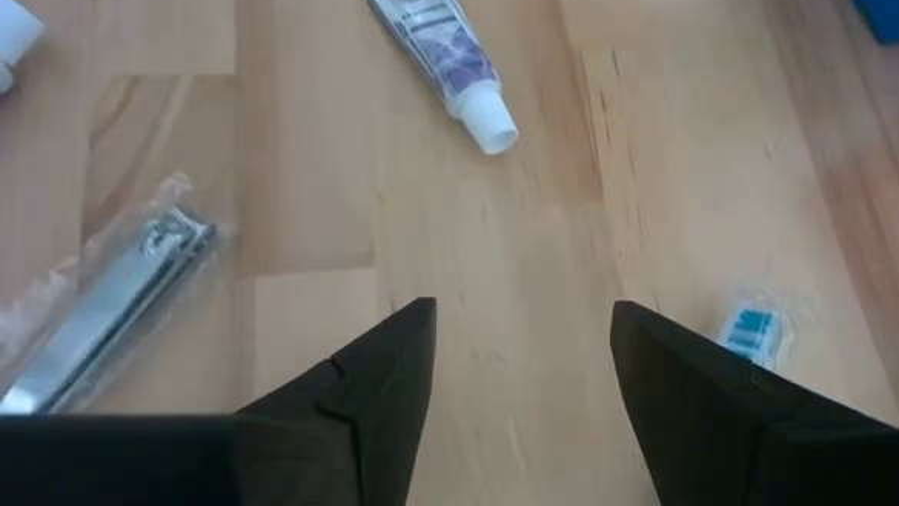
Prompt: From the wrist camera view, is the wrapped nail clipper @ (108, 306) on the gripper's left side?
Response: yes

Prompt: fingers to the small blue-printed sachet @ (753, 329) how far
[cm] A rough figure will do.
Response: 11 cm away.

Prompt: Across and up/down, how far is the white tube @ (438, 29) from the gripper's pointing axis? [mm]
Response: The gripper should go 30 mm to the left and 61 mm up.

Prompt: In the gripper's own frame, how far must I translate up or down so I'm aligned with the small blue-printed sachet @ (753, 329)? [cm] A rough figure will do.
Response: Go 4 cm down.

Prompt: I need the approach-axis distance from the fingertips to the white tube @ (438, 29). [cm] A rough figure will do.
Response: Estimated 11 cm.

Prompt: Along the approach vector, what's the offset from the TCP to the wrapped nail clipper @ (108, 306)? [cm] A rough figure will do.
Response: Still 4 cm.

